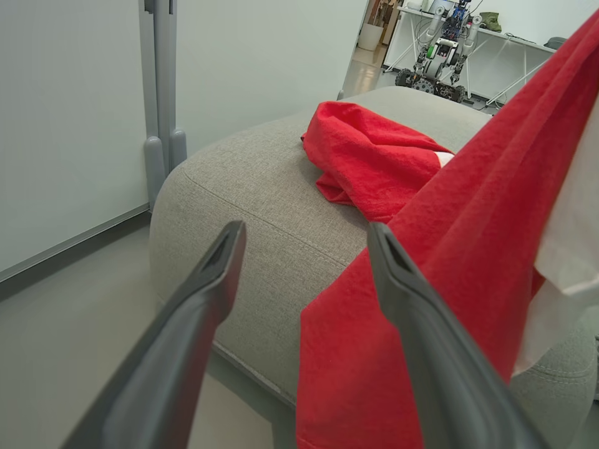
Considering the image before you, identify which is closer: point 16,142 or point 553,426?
point 553,426

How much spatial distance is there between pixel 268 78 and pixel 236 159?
58.0 centimetres

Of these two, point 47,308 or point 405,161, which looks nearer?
point 405,161

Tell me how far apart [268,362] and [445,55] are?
3201 mm

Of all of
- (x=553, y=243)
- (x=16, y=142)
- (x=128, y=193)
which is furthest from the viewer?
(x=128, y=193)

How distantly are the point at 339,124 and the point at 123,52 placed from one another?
0.42 metres

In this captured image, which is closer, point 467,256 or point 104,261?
point 467,256

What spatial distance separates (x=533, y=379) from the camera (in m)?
0.26

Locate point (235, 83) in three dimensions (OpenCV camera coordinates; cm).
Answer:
(-15.9, -35.6, 75.0)

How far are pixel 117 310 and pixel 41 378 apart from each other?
0.472 ft

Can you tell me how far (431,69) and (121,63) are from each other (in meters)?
2.87

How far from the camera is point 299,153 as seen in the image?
0.41 m

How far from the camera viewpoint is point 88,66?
44.9cm

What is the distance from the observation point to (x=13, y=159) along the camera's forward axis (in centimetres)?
41.9

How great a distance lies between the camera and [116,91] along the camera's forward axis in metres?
0.51

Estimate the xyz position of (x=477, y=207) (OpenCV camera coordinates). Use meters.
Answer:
(0.086, -0.008, 0.145)

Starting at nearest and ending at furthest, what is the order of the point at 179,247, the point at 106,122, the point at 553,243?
the point at 553,243 < the point at 179,247 < the point at 106,122

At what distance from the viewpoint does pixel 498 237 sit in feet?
0.48

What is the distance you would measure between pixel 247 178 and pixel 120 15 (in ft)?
1.19

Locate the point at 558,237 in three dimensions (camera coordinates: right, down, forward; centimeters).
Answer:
(11.7, 0.6, 13.5)

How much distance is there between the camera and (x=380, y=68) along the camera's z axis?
3837mm

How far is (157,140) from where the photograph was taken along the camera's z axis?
61.6cm

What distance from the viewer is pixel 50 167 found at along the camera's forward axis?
0.47 m
